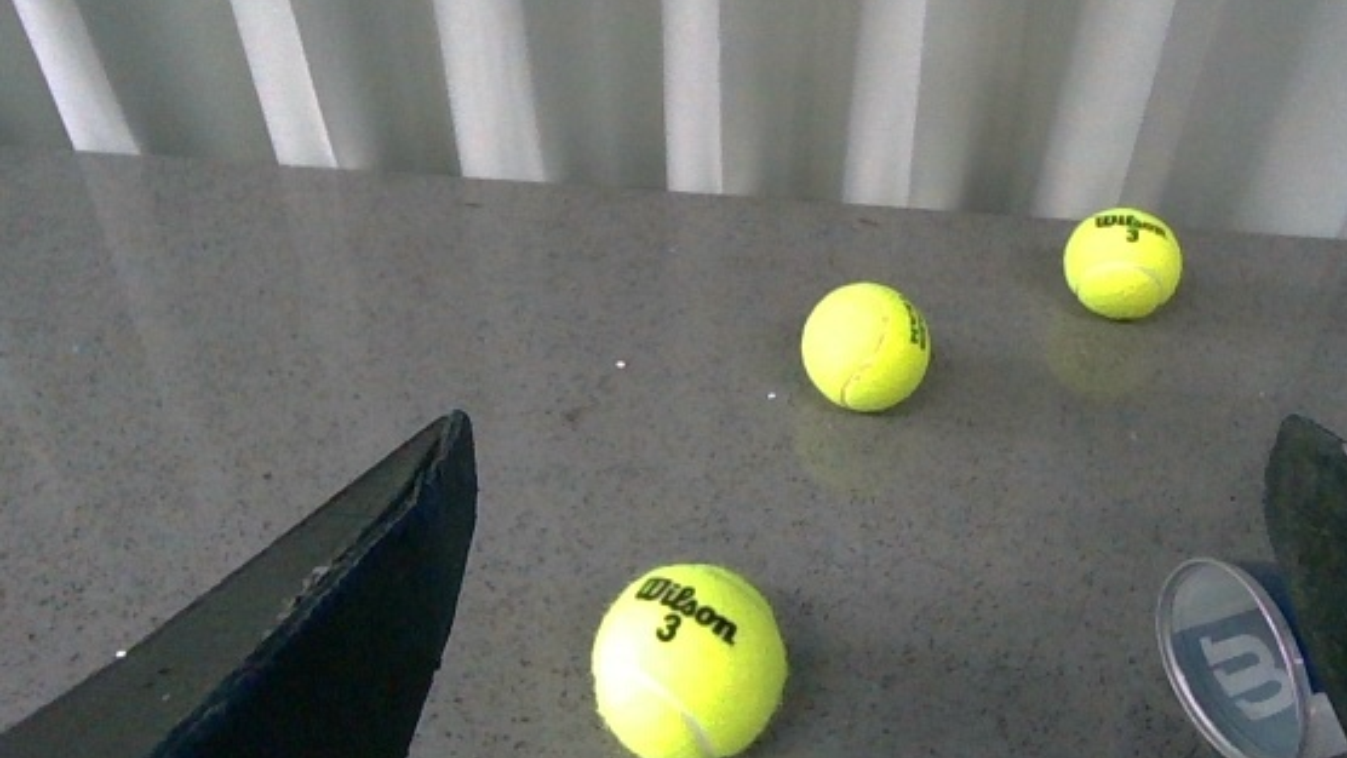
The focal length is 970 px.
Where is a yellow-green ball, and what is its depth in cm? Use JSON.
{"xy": [686, 650], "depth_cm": 31.7}
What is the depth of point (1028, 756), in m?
0.353
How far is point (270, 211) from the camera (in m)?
0.664
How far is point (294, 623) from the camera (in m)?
0.068
